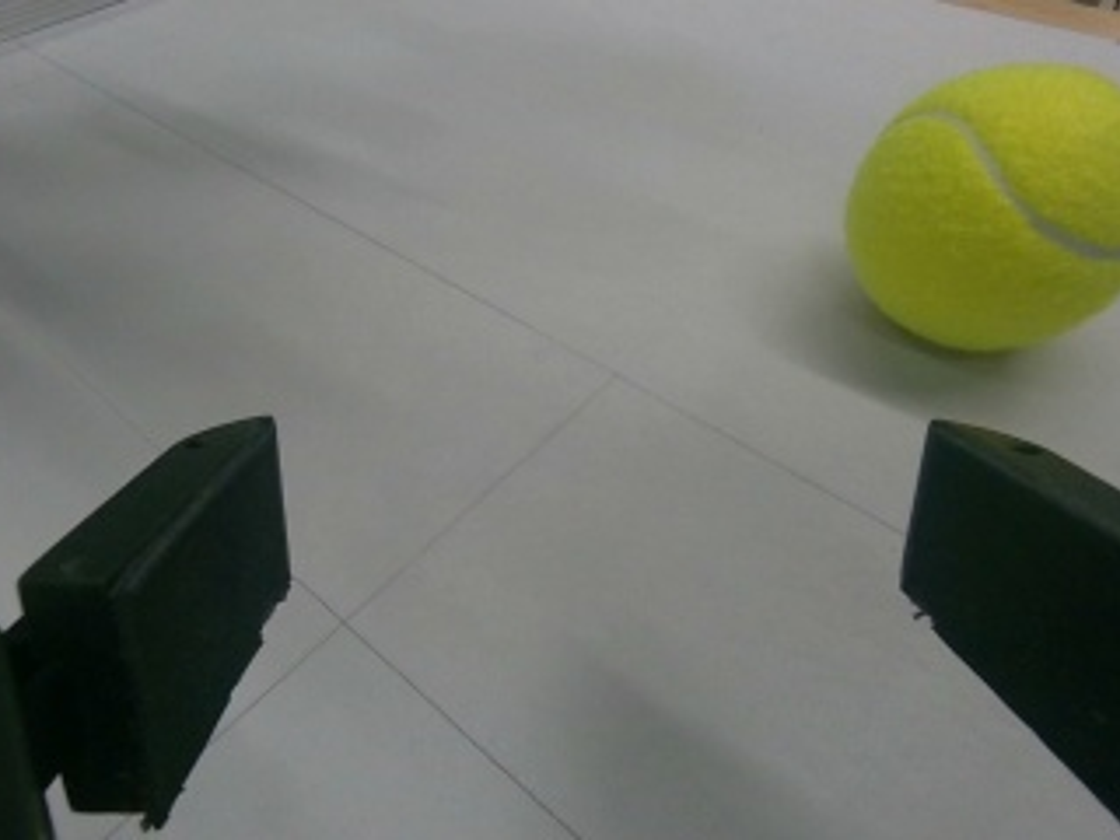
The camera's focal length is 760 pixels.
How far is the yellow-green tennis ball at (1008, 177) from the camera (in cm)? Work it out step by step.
Physical size ≈ 6.3 cm
Edge pixels: (1008, 68), (1008, 348)
Apparent size = 348 - 68 = 280 px
Depth = focal length × physical size / apparent size = 760 × 6.3 / 280 = 17.1 cm
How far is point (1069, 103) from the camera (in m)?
0.159
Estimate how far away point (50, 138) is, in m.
0.296
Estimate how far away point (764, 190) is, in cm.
25.8
